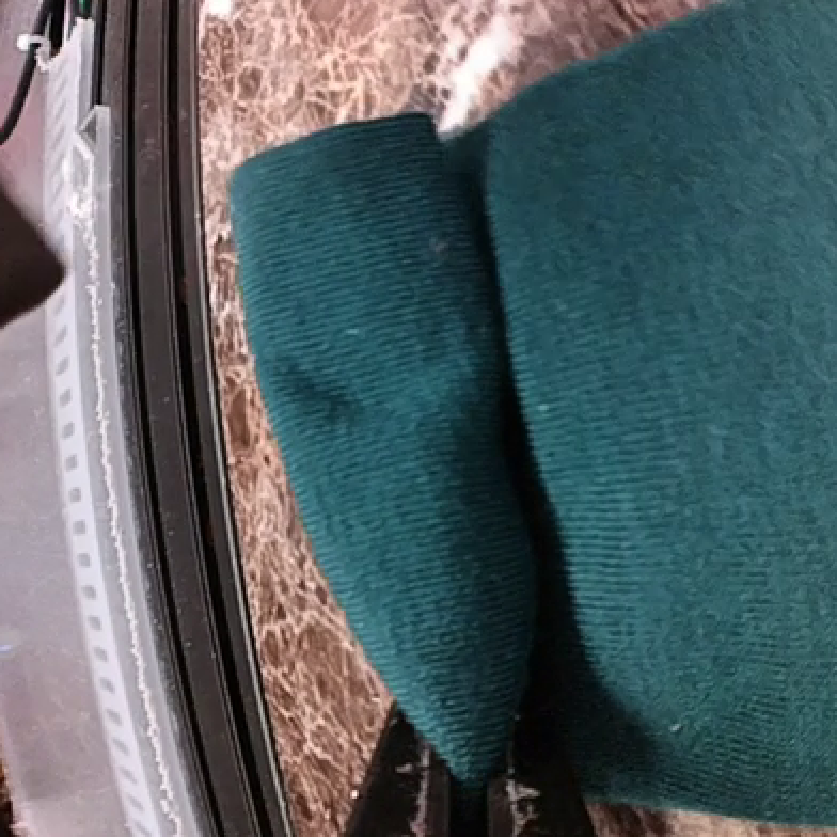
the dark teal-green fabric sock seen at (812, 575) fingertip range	4.2 cm
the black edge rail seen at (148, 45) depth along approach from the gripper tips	15.9 cm
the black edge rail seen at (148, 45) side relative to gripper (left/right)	left
